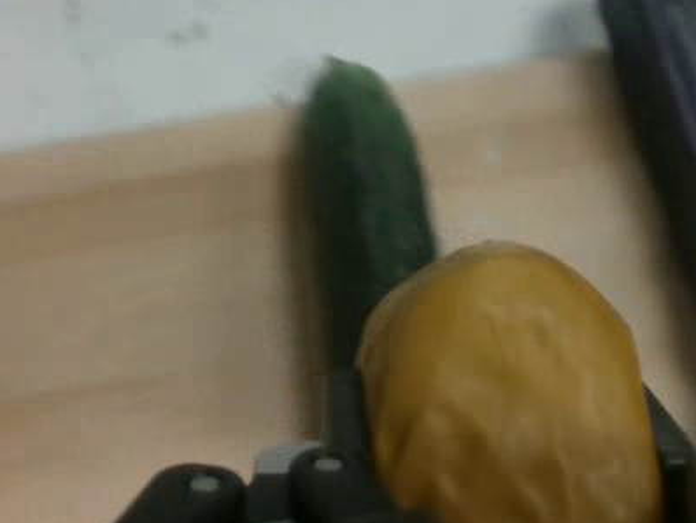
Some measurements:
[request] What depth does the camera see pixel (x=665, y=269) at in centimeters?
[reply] roughly 35 centimeters
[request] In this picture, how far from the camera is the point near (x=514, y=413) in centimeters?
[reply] roughly 14 centimeters
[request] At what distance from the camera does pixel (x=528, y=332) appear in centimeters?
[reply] roughly 15 centimeters
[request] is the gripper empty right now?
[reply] No, it's holding something.
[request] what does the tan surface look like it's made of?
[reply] It looks like light-colored wood.
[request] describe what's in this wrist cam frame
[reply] A black gripper is holding a wrinkled yellow-orange round item over a light wooden surface, with a dark green cucumber-like item behind it and a dark object at the right edge.
